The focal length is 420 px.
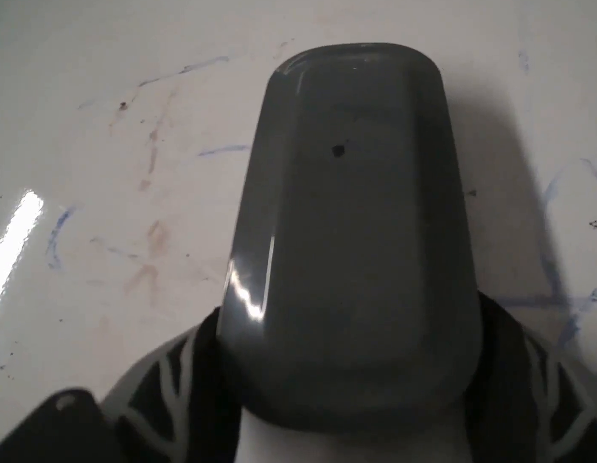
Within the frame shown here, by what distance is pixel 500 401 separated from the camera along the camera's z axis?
79 millimetres

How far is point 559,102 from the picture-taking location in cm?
14.2

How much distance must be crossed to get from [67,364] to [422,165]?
0.392ft

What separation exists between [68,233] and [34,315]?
1.23 inches

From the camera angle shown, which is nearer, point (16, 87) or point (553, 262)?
point (553, 262)

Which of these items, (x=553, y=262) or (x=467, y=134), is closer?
(x=553, y=262)

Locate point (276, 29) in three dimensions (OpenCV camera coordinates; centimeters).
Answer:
(-1.2, -9.7, 19.5)

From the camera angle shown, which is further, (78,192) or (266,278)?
(78,192)

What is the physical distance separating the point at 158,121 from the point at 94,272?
69 mm

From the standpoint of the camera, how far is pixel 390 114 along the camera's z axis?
0.115 meters

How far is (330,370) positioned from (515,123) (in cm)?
11.6

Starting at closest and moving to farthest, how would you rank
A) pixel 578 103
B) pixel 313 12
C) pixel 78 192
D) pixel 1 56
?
pixel 578 103, pixel 78 192, pixel 313 12, pixel 1 56

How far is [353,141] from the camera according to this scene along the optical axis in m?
0.111

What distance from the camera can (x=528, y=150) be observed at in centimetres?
13.3

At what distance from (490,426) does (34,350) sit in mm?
134

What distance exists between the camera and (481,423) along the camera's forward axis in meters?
0.084

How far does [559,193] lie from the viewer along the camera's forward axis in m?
0.122

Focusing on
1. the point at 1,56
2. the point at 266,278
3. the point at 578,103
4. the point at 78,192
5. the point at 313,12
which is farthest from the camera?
the point at 1,56

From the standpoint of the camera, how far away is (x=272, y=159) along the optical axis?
0.115 meters

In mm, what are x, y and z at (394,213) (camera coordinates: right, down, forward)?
(23, -4, 99)

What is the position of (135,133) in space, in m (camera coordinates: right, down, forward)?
(-0.068, -0.040, 0.173)

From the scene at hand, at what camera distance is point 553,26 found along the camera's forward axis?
16.5 cm

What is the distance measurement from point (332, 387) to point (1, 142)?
0.197 m
